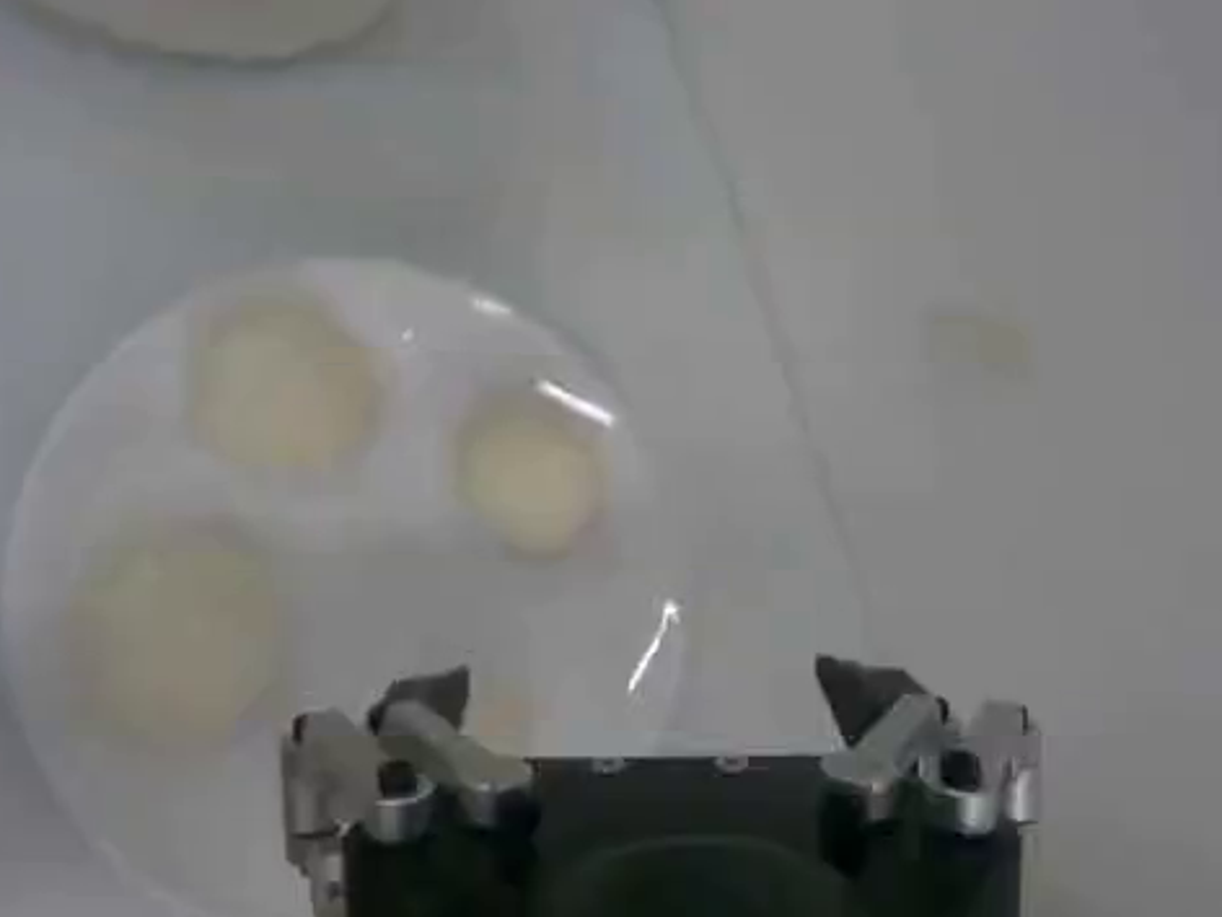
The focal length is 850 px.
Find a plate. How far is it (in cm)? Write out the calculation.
Position in the image: (410, 597)
Edges: (29, 740), (622, 412)
Size in pixels = √((622 - 29)² + (740 - 412)²) = 678 px
True size ≈ 31.0 cm
Depth = focal length · true size / size in pixels = 850 · 31.0 / 678 = 38.9 cm
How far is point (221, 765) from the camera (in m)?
0.348
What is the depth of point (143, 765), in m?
0.333
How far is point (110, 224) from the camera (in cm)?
39.5
